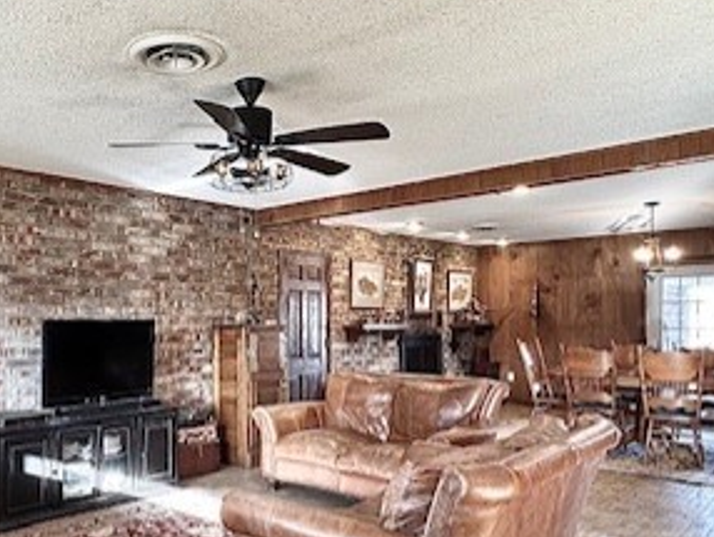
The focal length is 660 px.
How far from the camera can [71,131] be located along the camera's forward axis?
3.74 meters

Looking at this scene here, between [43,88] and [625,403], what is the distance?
6593 millimetres

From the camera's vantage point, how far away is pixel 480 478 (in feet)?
8.06

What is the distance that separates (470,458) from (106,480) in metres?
3.16

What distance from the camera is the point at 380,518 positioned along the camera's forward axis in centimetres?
257

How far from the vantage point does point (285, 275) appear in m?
7.50

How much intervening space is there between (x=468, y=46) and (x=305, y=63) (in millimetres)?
671

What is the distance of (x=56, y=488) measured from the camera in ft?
13.7

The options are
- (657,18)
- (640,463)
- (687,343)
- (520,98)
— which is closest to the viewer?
(657,18)

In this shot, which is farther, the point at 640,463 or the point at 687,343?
the point at 687,343

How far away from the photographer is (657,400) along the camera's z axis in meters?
7.08

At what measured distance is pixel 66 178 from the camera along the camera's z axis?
499 cm

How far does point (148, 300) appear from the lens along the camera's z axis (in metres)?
5.76

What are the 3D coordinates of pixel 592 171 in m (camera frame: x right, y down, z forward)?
(1.50, -0.63, 5.17)

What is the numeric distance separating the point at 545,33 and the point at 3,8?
2129 mm

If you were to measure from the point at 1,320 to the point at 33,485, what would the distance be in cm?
129

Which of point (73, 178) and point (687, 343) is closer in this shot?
point (73, 178)

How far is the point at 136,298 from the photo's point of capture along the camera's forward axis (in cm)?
563

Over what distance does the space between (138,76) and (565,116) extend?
247 centimetres

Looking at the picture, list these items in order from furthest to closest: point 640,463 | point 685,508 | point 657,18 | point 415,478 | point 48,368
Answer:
point 640,463, point 685,508, point 48,368, point 657,18, point 415,478

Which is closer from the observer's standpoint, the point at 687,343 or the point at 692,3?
the point at 692,3

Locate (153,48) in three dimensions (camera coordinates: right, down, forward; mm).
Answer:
(-858, -905, 2668)

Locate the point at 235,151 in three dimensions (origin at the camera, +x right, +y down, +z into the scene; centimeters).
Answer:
(-64, -59, 334)
